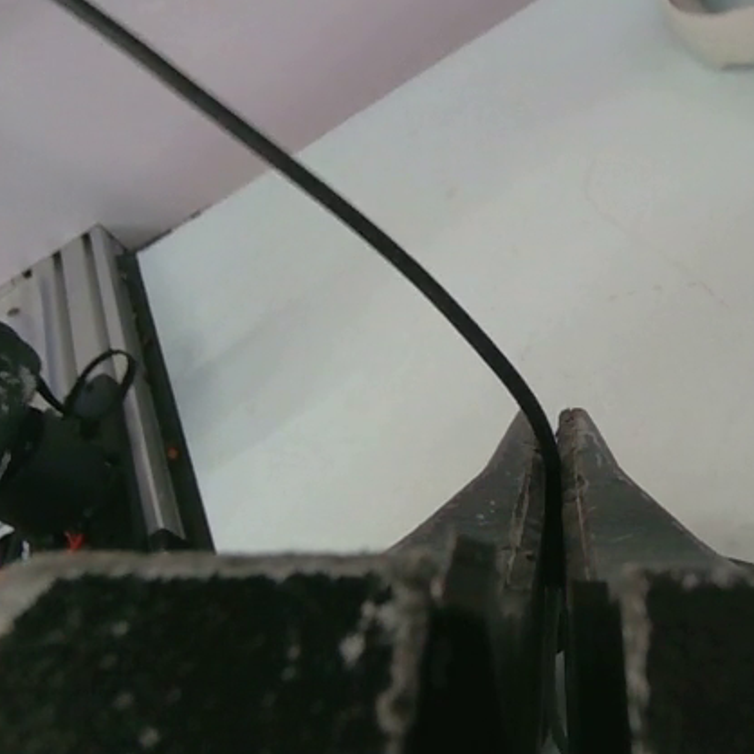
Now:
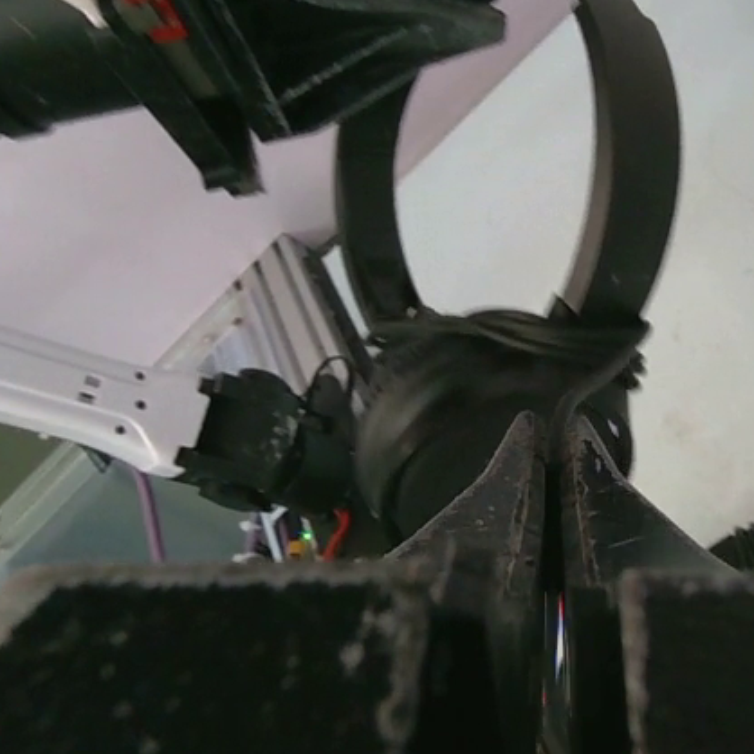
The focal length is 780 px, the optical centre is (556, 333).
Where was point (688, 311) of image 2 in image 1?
[540, 333]
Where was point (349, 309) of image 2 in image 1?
[154, 314]
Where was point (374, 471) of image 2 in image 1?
moved
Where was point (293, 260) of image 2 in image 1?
[101, 253]
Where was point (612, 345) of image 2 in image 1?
moved
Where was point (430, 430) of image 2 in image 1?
moved
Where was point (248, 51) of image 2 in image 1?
moved
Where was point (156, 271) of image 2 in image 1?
out of view
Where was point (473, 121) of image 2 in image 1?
[341, 133]
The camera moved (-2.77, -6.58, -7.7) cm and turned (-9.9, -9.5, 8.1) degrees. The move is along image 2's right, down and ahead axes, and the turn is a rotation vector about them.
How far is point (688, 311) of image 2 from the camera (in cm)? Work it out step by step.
Same point in image 1: (540, 333)
Lens distortion: small
Without the rotation = (540, 333) rotated by (9.9, 9.5, -8.1) degrees = (661, 189)
Disparity in y = 189 - 311 = -122 px
Pixels from centre = 189 - 333 = -144 px
Depth = (focal length · move down - pixels from centre · move ahead) / disparity = (780 · (-6.58) - (-144) · (-7.7)) / (-122) = (-5132.4 - 1108.8) / (-122) = -6241.2 / (-122) = 51.2 cm
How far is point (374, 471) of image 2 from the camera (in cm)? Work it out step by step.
Same point in image 1: it moved, so can't triangulate
Estimated depth ≈ 20.1 cm
